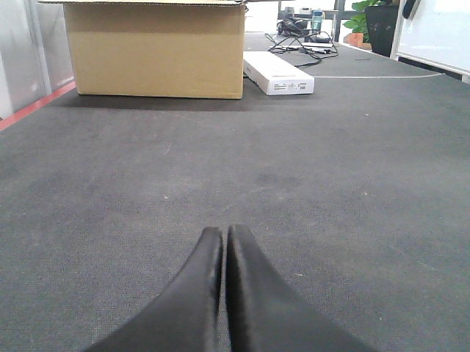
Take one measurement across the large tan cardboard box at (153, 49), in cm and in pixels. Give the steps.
Real size: about 43.6 cm
Endpoints: (70, 49), (242, 49)
Size in the image = 242 - 70 = 172 px
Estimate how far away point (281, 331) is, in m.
0.07
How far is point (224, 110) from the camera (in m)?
0.80
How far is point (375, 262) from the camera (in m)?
0.35
